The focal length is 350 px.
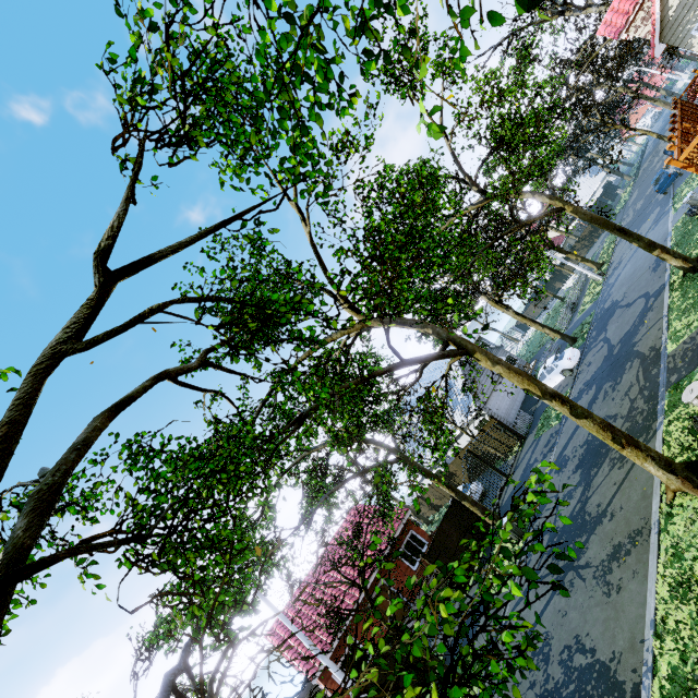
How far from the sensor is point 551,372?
24234 mm

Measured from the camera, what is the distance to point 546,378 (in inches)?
950

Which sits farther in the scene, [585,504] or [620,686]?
[585,504]

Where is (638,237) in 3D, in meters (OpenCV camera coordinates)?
(13.38, -5.17, 16.12)

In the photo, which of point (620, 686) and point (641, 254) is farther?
point (641, 254)

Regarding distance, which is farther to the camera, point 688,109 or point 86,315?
point 688,109

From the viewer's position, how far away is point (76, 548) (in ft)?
13.1

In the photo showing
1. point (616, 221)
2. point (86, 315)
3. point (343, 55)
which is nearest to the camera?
point (86, 315)

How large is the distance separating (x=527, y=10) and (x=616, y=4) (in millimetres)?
25699

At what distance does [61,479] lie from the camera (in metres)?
4.54

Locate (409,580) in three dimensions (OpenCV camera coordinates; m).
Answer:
(0.53, 2.04, 3.07)

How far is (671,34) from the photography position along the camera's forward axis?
1659 cm

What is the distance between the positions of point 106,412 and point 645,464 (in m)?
12.0

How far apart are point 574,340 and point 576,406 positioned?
20.5 m

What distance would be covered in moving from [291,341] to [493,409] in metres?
25.3

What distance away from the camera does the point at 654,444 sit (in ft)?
36.1

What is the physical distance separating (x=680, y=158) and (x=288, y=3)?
7261 mm

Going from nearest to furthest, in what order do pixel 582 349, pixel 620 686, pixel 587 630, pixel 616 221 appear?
pixel 620 686
pixel 587 630
pixel 582 349
pixel 616 221

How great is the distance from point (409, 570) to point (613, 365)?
16962mm

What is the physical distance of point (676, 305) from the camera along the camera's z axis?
1522 centimetres

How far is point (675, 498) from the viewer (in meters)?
8.75

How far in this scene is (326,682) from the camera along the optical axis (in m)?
18.2

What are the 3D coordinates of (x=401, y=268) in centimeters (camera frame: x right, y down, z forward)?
(136, -206, 898)
